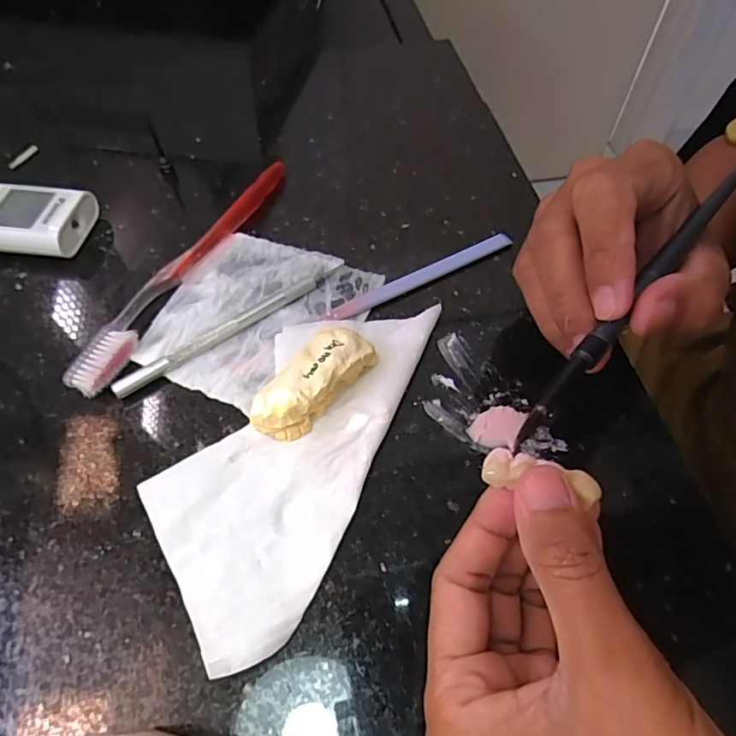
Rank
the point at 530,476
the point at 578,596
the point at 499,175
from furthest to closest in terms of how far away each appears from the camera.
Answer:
the point at 499,175 → the point at 530,476 → the point at 578,596

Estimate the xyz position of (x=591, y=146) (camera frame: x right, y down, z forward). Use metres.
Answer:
(0.670, -0.662, 1.512)

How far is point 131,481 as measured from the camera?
0.225 m

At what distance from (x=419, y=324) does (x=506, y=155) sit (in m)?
0.163

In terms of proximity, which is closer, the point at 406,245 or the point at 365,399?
the point at 365,399

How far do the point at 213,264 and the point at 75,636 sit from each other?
7.55 inches

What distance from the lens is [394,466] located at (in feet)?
0.741

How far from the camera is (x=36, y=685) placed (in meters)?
0.183

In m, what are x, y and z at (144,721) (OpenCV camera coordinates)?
(-0.078, 0.124, 0.176)

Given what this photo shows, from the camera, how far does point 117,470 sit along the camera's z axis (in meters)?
0.228

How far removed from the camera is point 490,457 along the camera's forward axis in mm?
161

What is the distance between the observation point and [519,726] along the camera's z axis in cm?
12.8

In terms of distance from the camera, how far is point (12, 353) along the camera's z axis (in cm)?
26.4

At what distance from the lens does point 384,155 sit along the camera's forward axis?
0.348 meters

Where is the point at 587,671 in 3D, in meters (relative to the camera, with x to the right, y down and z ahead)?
(0.052, 0.071, 0.119)

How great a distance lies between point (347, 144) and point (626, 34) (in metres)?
1.383

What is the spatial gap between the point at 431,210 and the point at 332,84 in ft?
0.531

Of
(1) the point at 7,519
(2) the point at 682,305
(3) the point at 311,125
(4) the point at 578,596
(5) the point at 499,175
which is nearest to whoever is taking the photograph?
(4) the point at 578,596

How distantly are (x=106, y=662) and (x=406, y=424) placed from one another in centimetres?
15.0

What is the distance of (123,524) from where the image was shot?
21.5 centimetres

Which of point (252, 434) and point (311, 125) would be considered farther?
point (311, 125)

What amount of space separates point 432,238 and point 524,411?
0.125 m

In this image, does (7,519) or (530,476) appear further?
(7,519)
